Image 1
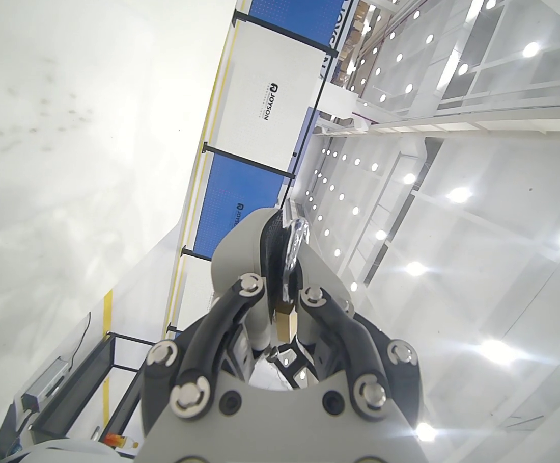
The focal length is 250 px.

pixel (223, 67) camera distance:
9 ft
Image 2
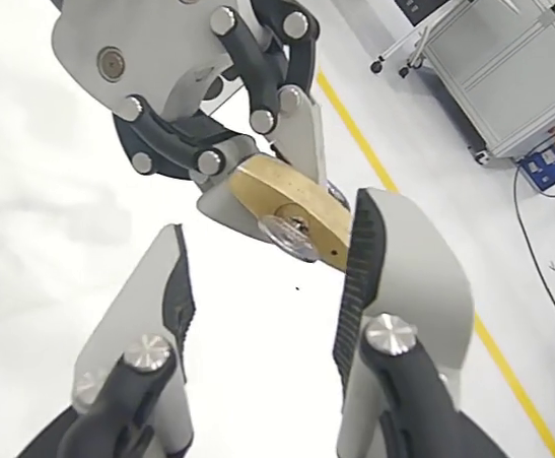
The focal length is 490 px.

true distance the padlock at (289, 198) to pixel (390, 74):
11 ft
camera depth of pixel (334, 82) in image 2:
9 ft
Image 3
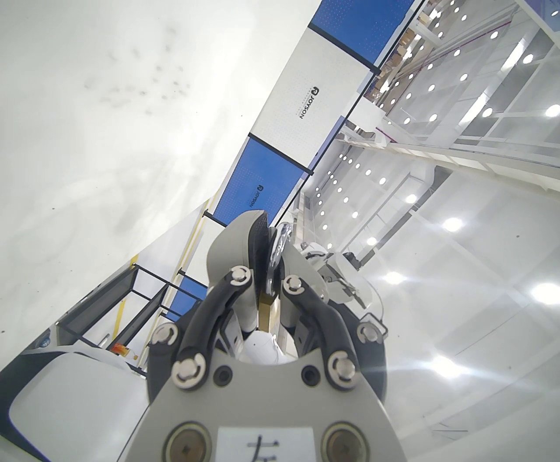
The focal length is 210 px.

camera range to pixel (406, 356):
20 ft
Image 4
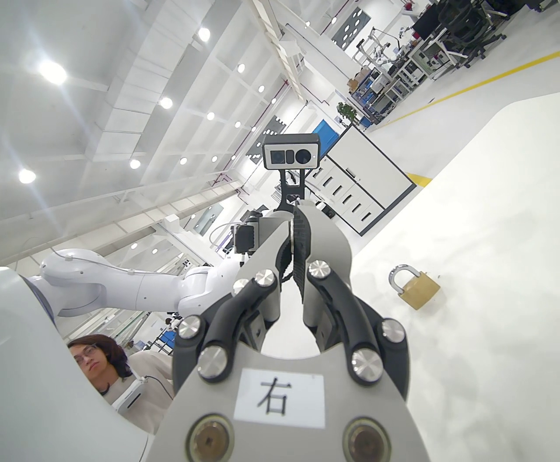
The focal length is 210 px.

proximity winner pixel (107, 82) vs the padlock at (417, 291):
the padlock at (417, 291)
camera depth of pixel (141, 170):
14 ft
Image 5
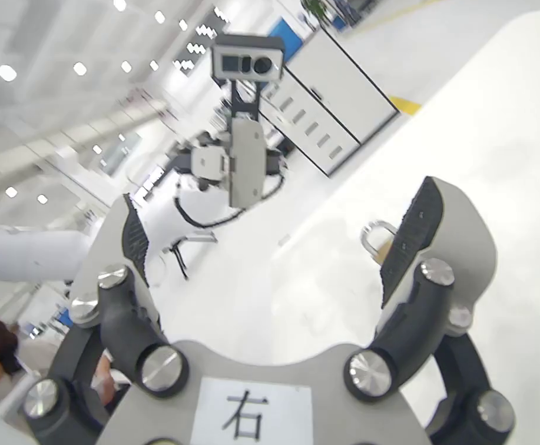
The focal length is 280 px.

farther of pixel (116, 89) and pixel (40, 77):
pixel (116, 89)
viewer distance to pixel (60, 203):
17 ft
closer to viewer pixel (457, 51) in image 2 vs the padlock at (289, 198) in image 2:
the padlock at (289, 198) in image 2
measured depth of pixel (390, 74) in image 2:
10 ft
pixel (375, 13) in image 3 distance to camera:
7 ft
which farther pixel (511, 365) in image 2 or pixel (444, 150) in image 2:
pixel (444, 150) in image 2
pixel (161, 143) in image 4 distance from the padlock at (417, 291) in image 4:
16 ft
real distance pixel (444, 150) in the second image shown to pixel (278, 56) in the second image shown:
10 ft
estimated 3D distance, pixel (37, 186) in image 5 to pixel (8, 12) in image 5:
10 ft
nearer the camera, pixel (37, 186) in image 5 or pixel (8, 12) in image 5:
pixel (8, 12) in image 5
